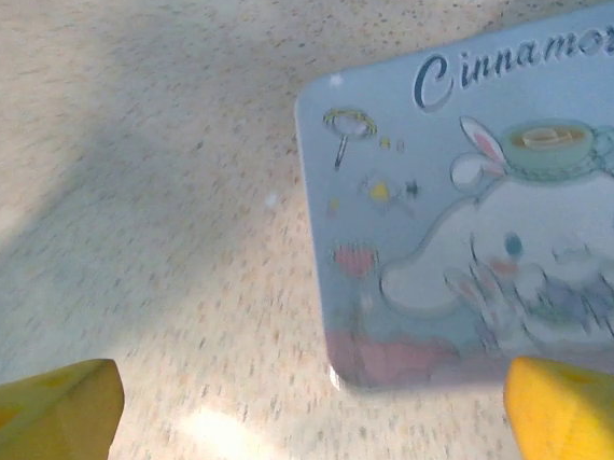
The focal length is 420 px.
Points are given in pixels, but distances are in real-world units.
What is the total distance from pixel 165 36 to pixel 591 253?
0.29m

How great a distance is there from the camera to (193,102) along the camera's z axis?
28.1 centimetres

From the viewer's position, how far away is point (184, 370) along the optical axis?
252 millimetres

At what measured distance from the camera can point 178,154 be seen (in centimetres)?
27.8

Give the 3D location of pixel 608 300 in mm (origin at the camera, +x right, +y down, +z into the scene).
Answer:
(99, 23, 137)

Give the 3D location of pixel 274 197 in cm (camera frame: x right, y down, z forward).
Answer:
(-2.0, -2.0, 25.5)

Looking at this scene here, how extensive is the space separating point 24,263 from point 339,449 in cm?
24.9

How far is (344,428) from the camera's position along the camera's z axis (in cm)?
22.3

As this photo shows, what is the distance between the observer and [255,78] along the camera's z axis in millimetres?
271

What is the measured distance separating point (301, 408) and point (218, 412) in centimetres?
5.0

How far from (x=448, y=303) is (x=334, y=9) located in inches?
8.06

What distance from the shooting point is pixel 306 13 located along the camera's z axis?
26.9 cm

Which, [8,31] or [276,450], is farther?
[8,31]

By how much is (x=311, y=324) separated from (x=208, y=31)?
209 mm

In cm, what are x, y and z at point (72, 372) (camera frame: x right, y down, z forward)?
(-4.7, 2.8, 8.4)

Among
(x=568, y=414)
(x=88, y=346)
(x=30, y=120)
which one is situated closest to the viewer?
(x=568, y=414)

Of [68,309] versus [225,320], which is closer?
[225,320]

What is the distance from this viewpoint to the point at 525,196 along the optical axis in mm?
148

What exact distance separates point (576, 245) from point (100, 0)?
1.170ft

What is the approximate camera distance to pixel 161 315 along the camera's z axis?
0.26 meters

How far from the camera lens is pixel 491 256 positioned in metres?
0.15

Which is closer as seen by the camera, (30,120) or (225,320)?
(225,320)

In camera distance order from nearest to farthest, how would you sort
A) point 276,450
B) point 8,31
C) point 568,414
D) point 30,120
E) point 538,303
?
point 568,414
point 538,303
point 276,450
point 30,120
point 8,31
